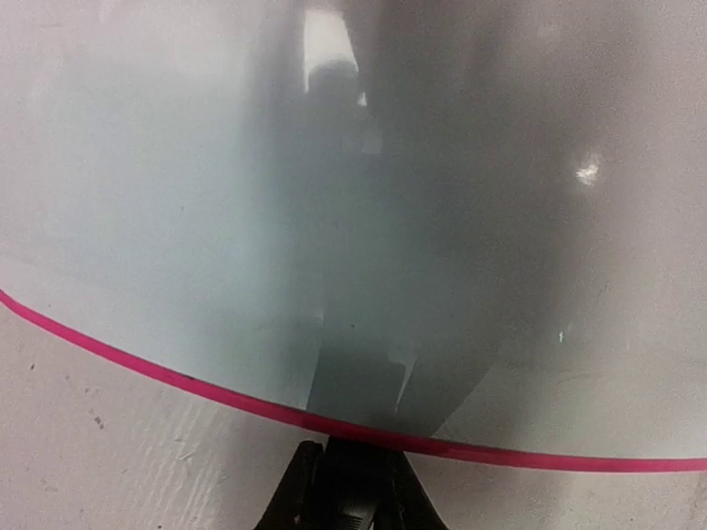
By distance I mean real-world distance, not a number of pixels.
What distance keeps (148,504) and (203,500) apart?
0.066 ft

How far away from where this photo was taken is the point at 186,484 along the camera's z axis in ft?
0.31

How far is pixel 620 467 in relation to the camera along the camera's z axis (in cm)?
8.8

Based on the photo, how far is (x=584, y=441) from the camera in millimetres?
91

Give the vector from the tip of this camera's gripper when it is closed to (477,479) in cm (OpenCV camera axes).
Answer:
(3.5, 0.9, -0.3)

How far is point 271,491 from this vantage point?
0.09 metres

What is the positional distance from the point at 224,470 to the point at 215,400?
2.1 centimetres

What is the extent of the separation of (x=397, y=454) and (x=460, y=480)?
0.094 feet

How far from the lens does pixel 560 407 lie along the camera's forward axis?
9.4cm

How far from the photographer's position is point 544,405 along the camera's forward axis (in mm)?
95

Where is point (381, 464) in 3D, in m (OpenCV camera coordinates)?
(0.009, 0.048, 0.083)

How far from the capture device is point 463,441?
0.309 ft

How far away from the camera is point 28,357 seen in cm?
10.7

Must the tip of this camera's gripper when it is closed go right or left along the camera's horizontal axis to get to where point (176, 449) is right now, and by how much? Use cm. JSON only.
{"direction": "left", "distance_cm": 5.3}

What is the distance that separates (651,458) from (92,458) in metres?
0.19

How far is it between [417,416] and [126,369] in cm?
9.1

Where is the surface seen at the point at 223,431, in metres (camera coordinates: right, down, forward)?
(-0.035, 0.048, 0.100)

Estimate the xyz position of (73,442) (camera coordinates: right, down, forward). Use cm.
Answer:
(-9.3, 6.0, 9.7)

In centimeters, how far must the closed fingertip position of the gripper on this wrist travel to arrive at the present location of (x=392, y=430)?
1.3

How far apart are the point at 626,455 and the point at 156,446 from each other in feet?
0.49

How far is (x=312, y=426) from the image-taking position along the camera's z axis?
0.322 feet
